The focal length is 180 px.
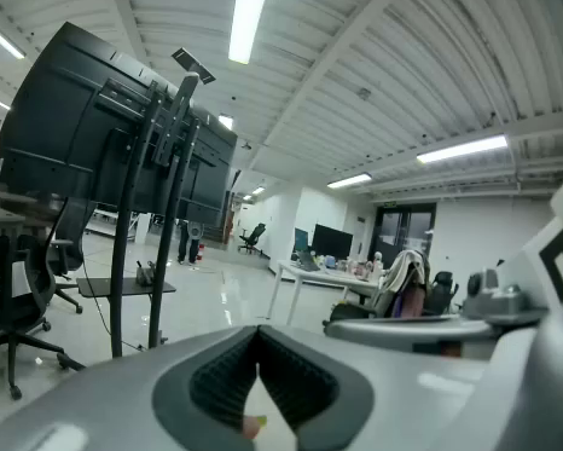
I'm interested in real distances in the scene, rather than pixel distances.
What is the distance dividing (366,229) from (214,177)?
4.604m

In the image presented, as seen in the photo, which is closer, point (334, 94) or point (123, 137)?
point (123, 137)

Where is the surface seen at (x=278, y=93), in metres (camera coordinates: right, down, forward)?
(0.012, -1.763, 2.179)

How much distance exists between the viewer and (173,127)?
26.60 inches

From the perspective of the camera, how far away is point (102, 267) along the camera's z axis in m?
1.718

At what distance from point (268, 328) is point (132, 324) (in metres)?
1.723

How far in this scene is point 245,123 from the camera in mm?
3026

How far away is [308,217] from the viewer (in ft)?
14.518

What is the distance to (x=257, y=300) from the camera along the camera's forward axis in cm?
255.5

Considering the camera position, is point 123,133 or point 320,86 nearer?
point 123,133

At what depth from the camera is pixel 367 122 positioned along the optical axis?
93.47 inches

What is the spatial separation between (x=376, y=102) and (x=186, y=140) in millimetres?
2293

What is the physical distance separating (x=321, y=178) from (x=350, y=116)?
224.2 cm

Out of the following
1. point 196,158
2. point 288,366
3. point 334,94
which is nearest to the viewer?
point 288,366

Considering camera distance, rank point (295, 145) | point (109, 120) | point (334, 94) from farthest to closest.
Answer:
point (295, 145), point (334, 94), point (109, 120)

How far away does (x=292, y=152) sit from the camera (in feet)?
12.667

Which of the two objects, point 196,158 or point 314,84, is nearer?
point 196,158

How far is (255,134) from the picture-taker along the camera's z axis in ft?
11.080

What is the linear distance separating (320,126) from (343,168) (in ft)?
5.237

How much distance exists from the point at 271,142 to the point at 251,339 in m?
3.556

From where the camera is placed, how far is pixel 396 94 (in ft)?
5.641

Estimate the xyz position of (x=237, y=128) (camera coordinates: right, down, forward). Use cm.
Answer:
(-79.7, -187.6, 322.8)

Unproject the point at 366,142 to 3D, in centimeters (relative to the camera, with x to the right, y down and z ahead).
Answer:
(144.3, -138.3, 286.4)
